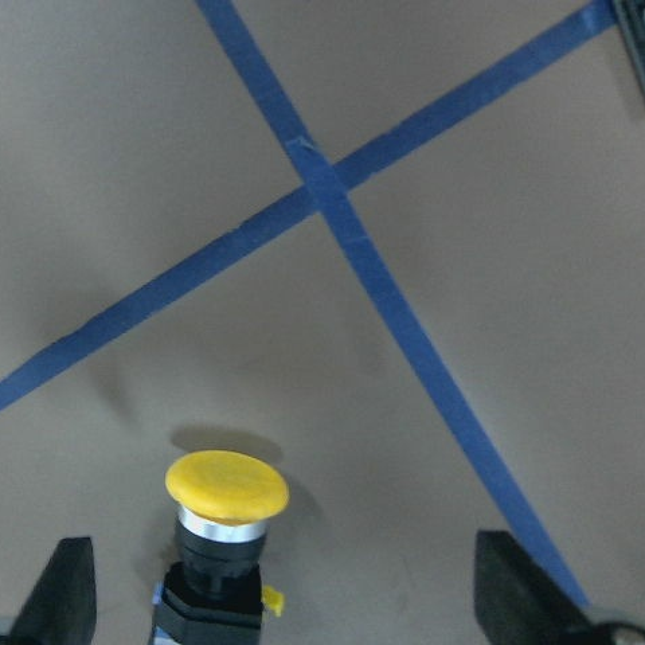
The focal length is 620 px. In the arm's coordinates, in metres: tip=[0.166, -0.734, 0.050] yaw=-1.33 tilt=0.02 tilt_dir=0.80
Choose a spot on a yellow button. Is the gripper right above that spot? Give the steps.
Yellow button: pixel (225, 487)
Going straight down, the gripper lands at: (273, 506)
Error right in the picture: about -0.015 m
Error up in the picture: about 0.006 m
Picture right, in the arm's axes = (cos(yaw), sin(yaw)) = (cos(-1.33), sin(-1.33)) = (0.238, -0.971)
Picture up, in the arm's axes = (-sin(yaw), cos(yaw)) = (0.971, 0.238)
Move = error right * picture right + error up * picture up = -0.015 * (0.238, -0.971) + 0.006 * (0.971, 0.238) = (0.002, 0.016) m
New position = tip + move = (0.166, -0.734) + (0.002, 0.016) = (0.168, -0.718) m
Length of the move = sqrt(0.002^2 + 0.016^2) = 0.016 m
Lined up (within 0.02 m)? 0.016 < 0.02, so yes
